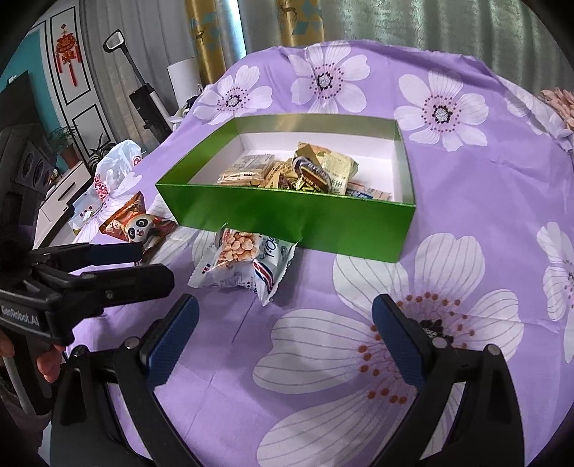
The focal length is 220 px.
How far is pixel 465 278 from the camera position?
0.526ft

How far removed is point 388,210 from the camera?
0.150m

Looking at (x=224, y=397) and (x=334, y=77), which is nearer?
(x=224, y=397)

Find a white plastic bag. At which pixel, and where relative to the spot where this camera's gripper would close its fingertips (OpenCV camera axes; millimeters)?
(111, 172), offset (-629, -255, 443)

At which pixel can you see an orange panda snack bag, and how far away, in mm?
(134, 225), 218 mm

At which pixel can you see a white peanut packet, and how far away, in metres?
(244, 264), 0.162 metres

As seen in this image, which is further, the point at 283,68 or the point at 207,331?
the point at 283,68

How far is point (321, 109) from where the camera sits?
0.502m

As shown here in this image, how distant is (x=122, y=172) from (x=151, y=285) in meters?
0.827

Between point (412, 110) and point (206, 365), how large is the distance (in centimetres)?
57.6

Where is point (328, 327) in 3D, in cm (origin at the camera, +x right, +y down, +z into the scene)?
(3.2, 7.2, 15.9)

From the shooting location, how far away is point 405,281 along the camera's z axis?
0.568ft

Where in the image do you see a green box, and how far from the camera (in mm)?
(294, 219), 191 mm

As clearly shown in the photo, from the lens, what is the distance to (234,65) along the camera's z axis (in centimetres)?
55.2

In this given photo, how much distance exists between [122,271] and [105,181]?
82.1 cm

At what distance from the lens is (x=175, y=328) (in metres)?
0.081

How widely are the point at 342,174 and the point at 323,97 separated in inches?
15.11

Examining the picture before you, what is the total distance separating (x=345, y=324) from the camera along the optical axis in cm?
15.8

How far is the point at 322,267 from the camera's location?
0.200 meters

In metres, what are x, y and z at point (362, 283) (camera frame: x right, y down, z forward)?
(0.065, 0.042, 0.182)

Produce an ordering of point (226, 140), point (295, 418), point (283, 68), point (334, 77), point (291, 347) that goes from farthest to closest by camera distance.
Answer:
point (283, 68)
point (334, 77)
point (226, 140)
point (291, 347)
point (295, 418)
